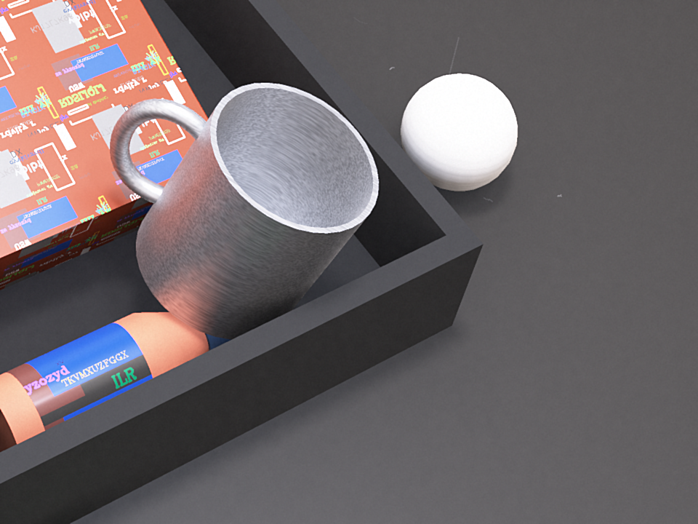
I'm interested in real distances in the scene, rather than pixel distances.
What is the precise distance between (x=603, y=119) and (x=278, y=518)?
0.349 m

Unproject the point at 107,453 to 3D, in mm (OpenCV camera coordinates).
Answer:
(-112, 89, 799)

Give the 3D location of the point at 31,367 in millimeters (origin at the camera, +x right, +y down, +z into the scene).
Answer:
(-153, 51, 827)

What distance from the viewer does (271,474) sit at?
86.7cm

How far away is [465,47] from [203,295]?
311 mm

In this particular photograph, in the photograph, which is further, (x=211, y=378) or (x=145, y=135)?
(x=145, y=135)

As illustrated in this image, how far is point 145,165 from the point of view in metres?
0.888

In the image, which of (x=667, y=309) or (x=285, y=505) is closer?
(x=285, y=505)

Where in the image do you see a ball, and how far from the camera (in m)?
(459, 132), 0.947 m

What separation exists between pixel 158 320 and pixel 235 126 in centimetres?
10.4

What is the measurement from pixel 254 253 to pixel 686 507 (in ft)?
0.892

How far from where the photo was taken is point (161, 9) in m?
1.040

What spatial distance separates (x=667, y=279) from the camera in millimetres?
986

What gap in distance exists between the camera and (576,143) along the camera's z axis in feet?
3.402

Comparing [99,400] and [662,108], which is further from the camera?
[662,108]

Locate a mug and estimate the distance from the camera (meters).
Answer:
(226, 233), 0.807 meters

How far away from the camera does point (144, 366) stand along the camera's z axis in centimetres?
83.9

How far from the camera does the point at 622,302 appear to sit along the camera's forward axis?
3.185 ft

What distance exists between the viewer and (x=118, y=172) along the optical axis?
855 mm
